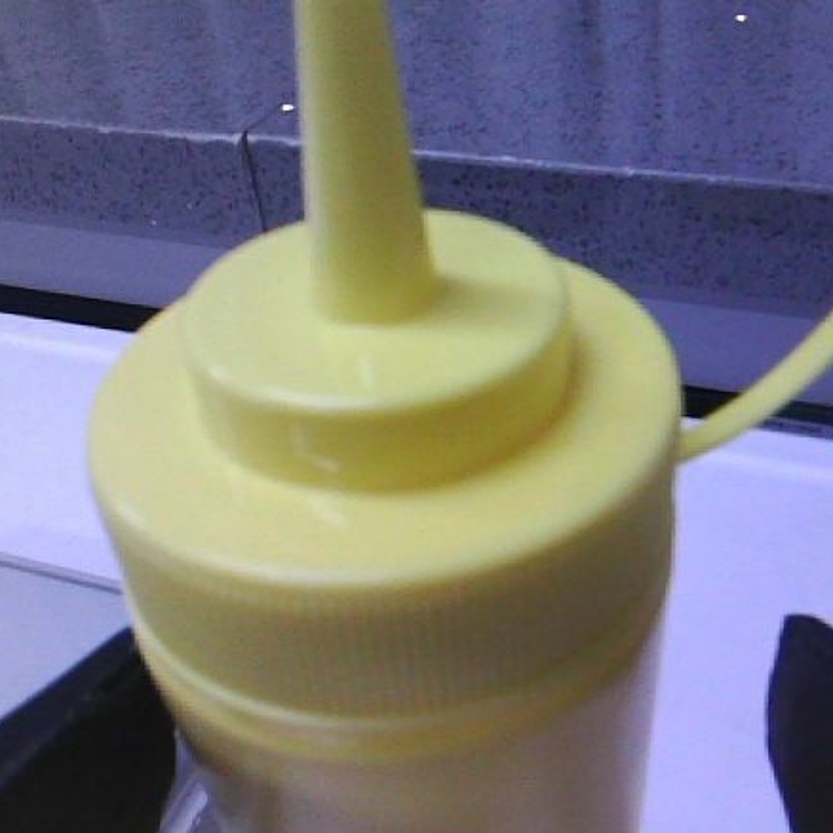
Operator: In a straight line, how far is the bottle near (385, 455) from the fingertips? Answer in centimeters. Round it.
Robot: 5 centimeters
